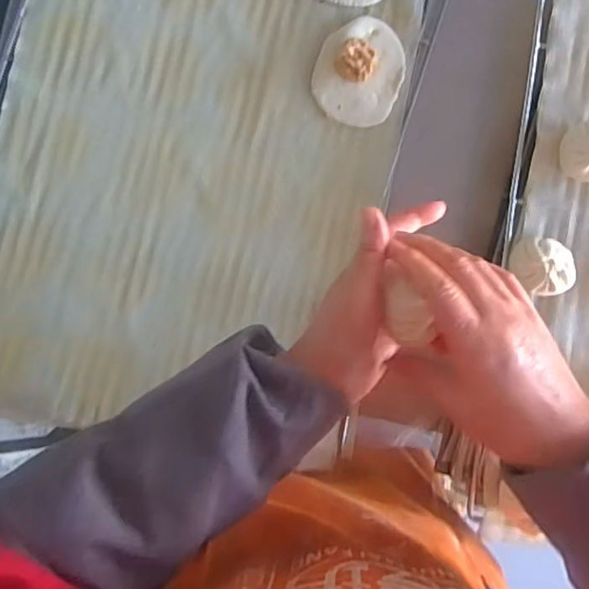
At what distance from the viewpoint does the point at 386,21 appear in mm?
519

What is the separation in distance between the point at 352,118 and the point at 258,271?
178 millimetres

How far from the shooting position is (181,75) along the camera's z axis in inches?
21.01

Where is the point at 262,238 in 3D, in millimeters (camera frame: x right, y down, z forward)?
(-31, -59, 562)

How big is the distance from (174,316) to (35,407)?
0.519ft

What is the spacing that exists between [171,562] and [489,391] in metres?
0.205

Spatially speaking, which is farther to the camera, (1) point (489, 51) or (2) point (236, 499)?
(1) point (489, 51)

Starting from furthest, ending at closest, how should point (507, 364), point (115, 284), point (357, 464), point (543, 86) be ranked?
point (357, 464) > point (115, 284) > point (543, 86) > point (507, 364)

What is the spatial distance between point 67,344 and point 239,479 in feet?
0.956

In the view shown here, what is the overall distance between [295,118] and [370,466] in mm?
371

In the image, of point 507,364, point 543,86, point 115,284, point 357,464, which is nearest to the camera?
point 507,364

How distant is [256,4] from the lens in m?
0.518

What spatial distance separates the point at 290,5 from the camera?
51.7cm

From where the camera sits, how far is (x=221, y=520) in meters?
0.362

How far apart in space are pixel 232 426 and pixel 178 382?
48 mm

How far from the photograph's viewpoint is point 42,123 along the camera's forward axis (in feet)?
1.774

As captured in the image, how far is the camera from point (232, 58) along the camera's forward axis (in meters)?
0.529

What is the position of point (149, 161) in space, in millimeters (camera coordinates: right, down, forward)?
(-143, -134, 550)

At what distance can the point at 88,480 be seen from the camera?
35.4 cm

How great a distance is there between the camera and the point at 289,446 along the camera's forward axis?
368mm

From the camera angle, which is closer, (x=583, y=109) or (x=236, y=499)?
(x=236, y=499)

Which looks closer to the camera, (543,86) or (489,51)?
(543,86)

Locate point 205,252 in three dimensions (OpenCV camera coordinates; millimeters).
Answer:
(-87, -45, 565)
